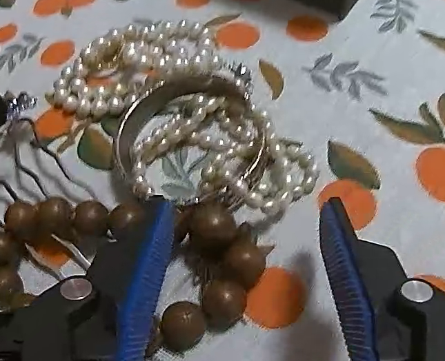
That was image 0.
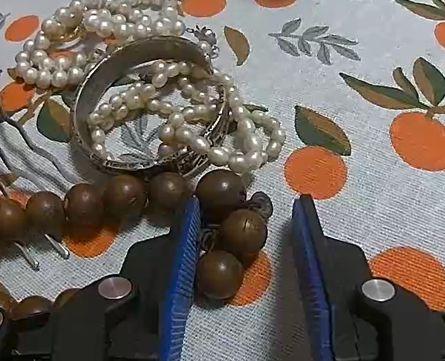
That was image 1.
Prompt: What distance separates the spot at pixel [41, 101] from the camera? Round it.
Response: 17 cm

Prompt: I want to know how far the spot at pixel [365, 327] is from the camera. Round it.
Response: 8 cm

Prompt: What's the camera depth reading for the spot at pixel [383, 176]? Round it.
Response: 14 cm

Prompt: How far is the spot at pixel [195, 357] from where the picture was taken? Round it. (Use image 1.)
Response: 12 cm

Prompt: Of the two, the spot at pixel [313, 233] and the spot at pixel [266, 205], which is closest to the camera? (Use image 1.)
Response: the spot at pixel [313, 233]

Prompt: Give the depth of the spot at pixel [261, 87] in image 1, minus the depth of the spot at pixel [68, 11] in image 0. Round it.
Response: -7 cm

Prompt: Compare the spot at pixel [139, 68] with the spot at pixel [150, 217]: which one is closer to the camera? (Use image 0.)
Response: the spot at pixel [150, 217]

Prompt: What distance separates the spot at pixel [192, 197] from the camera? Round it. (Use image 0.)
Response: 16 cm

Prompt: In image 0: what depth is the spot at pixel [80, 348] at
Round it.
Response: 7 cm

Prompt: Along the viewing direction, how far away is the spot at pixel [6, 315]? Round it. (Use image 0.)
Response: 8 cm

